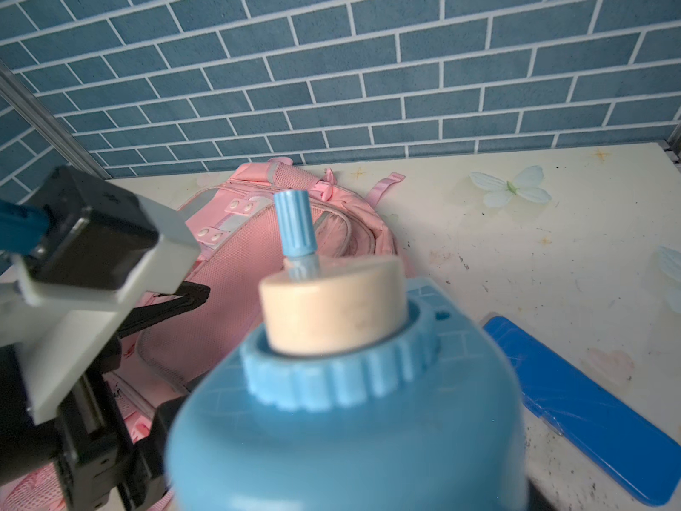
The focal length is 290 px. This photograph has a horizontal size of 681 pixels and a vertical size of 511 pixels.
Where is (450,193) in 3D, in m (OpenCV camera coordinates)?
(0.172, -0.089, 0.435)

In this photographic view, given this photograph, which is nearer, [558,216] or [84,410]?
[84,410]

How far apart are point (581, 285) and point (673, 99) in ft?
1.108

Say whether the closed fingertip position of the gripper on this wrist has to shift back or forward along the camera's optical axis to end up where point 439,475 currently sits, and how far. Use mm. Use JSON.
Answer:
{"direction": "back", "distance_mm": 55}

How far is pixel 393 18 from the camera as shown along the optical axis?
41.0 cm

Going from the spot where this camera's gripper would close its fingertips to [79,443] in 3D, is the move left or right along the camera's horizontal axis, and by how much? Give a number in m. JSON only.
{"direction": "left", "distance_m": 0.116}

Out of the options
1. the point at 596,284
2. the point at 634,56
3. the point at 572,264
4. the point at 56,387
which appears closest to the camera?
the point at 56,387

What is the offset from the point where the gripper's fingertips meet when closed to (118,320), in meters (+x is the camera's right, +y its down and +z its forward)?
(-0.100, -0.029, 0.036)

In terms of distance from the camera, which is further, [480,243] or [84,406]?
[480,243]

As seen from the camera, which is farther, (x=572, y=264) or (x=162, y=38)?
(x=162, y=38)

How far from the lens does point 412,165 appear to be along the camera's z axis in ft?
1.651

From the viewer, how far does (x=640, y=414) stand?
210mm

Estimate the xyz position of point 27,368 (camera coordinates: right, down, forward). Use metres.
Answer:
(-0.126, 0.043, 0.128)

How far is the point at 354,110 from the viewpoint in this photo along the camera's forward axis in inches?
20.47

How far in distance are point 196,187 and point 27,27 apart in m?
0.345

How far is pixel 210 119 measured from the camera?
612 mm

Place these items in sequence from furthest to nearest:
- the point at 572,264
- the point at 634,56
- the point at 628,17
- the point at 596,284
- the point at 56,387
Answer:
the point at 634,56, the point at 628,17, the point at 572,264, the point at 596,284, the point at 56,387

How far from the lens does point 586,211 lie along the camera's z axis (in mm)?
350

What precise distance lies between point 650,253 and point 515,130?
0.267m

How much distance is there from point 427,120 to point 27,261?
0.515 m

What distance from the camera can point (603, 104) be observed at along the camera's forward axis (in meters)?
0.407

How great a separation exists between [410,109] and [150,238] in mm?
477

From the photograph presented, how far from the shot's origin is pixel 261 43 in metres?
0.482

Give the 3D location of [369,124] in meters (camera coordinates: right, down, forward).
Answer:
(0.057, -0.222, 0.529)

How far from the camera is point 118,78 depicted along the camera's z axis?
1.971ft

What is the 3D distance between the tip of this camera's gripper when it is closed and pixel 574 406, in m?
0.232

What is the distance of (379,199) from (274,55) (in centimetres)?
27.6
